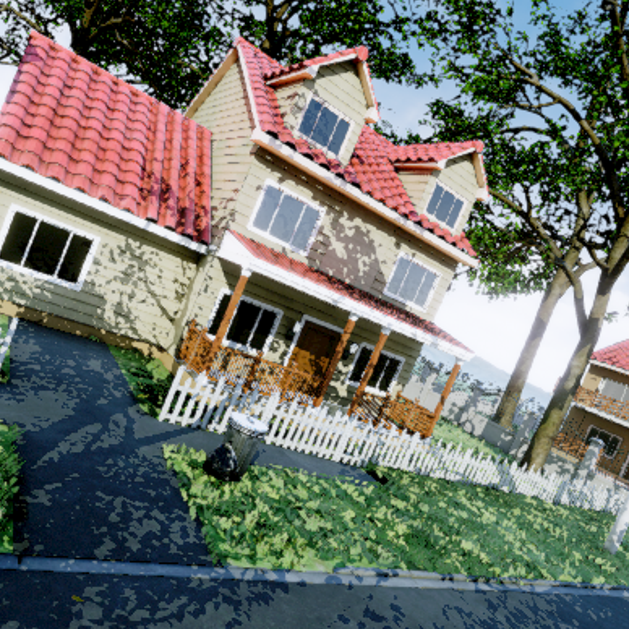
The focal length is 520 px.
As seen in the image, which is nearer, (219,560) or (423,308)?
(219,560)

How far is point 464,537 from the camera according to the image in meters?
10.3

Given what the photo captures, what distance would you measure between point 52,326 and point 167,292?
2.88 metres

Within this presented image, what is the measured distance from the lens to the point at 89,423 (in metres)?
8.01

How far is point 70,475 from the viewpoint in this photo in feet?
20.8

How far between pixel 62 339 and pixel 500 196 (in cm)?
3375

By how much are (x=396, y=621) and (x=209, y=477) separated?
3.26 m

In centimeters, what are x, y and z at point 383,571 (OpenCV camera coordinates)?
(98, 375, 762)

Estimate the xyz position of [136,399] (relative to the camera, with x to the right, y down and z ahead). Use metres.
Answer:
(-3.52, 1.67, 10.00)

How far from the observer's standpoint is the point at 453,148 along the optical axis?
52.6 ft

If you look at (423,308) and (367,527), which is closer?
(367,527)

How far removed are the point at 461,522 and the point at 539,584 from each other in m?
1.68

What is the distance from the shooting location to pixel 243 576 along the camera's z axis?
605cm

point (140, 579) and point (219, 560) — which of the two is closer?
point (140, 579)

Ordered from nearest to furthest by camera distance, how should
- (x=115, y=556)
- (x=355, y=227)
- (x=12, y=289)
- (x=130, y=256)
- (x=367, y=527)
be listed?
(x=115, y=556) → (x=367, y=527) → (x=12, y=289) → (x=130, y=256) → (x=355, y=227)

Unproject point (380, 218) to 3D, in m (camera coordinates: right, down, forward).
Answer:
(1.87, -2.82, 15.29)

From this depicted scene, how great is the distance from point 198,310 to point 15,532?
8328 mm

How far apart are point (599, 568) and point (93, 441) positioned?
38.1ft

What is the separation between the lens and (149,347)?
1351 centimetres

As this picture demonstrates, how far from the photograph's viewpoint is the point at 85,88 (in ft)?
42.8

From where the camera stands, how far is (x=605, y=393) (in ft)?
118

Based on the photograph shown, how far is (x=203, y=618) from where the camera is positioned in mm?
5007

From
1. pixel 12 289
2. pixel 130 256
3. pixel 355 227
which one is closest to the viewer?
pixel 12 289
